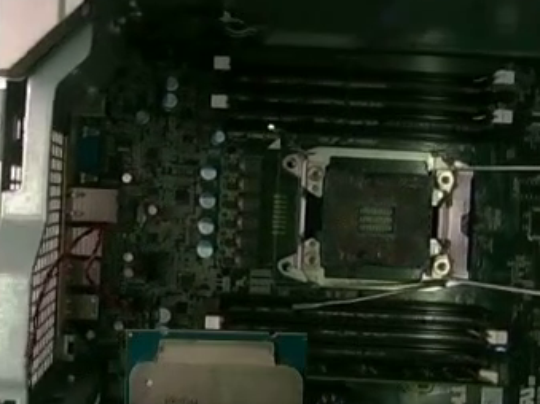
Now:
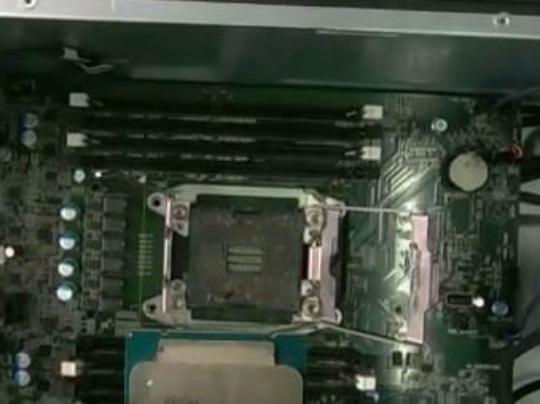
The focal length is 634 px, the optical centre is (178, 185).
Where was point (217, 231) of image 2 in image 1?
[349, 192]
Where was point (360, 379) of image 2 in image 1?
[492, 333]
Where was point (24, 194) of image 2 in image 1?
[162, 156]
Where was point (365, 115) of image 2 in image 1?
[496, 80]
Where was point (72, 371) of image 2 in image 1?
[216, 325]
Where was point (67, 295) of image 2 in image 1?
[208, 252]
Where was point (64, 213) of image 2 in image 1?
[204, 174]
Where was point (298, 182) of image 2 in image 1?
[426, 145]
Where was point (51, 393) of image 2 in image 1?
hidden
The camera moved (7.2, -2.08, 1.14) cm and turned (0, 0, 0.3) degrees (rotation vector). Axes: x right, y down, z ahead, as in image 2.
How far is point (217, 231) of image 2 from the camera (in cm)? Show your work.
In image 1: (349, 192)
Lens distortion: small
Corrected for the turn = (349, 192) rotated by (0, 0, -0.3) degrees = (349, 191)
Disparity in x = 349 − 217 = 132 px
Pixels from centre = 349 − 178 = 171 px
Depth = (focal length × move right − pixels from centre × move ahead) ÷ disparity = (634 × 7.2 − 171 × 1.14) ÷ 132 = (4564.8 − 194.94) ÷ 132 = 4369.86 ÷ 132 = 33.1 cm
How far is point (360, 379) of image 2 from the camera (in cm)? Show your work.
In image 1: (492, 333)
Lens distortion: small
Corrected for the turn = (492, 333) rotated by (0, 0, -0.3) degrees = (493, 331)
Disparity in x = 493 − 360 = 133 px
Pixels from centre = 493 − 178 = 315 px
Depth = (focal length × move right − pixels from centre × move ahead) ÷ disparity = (634 × 7.2 − 315 × 1.14) ÷ 133 = (4564.8 − 359.1) ÷ 133 = 4205.7 ÷ 133 = 31.6 cm
